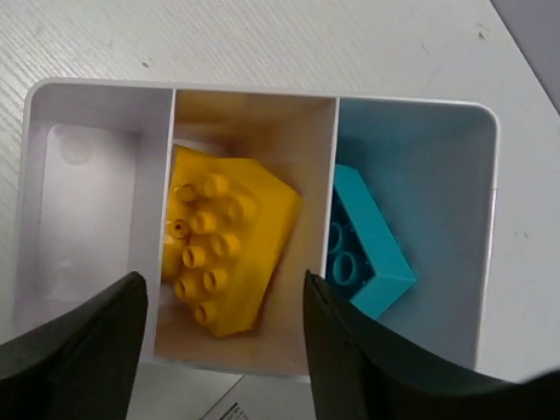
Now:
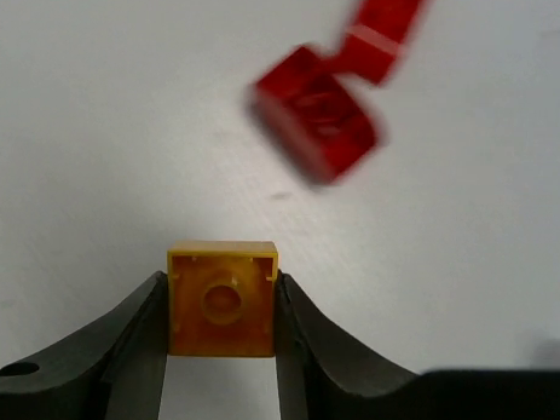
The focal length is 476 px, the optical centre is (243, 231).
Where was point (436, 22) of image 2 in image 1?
out of view
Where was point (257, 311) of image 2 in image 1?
moved
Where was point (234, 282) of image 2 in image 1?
moved
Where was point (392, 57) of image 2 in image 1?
out of view
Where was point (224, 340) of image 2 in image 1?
moved
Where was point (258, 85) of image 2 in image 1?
out of view
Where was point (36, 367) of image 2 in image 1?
on the gripper
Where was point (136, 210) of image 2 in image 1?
out of view
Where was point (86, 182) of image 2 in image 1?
out of view
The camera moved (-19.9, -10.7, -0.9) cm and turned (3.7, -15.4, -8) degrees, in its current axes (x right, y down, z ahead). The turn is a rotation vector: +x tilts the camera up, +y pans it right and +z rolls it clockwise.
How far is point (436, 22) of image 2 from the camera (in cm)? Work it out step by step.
Same point in image 1: out of view, so can't triangulate
Depth by eye ≈ 25.3 cm
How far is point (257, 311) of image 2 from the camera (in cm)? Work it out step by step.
Same point in image 1: it moved, so can't triangulate
Depth by eye ≈ 13.8 cm
